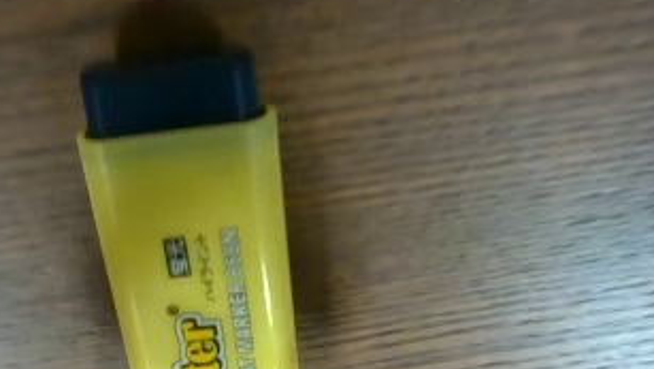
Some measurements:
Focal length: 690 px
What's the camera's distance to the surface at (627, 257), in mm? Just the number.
115
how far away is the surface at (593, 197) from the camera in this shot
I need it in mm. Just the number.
111
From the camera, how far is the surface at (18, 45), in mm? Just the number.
91
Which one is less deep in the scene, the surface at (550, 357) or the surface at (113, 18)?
surface at (113, 18)
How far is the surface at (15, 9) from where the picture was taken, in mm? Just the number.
90
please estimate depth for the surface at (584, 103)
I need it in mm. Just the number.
105
